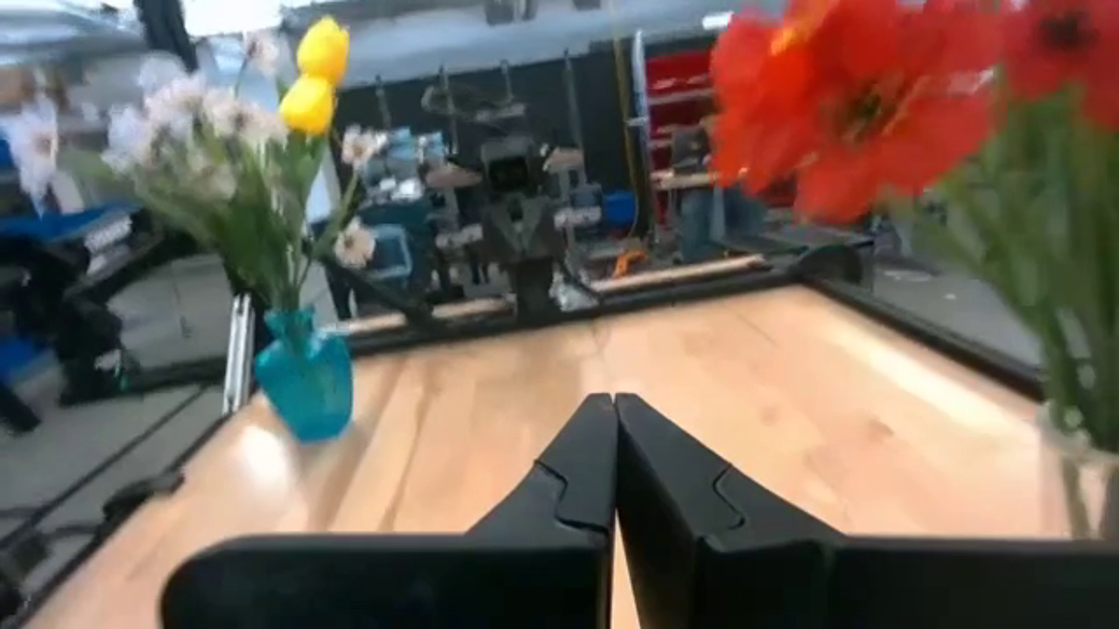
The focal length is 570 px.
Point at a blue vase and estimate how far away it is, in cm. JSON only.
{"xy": [308, 385], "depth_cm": 51.9}
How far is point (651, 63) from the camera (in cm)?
390.2
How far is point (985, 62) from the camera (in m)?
0.081
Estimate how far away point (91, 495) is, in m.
0.496
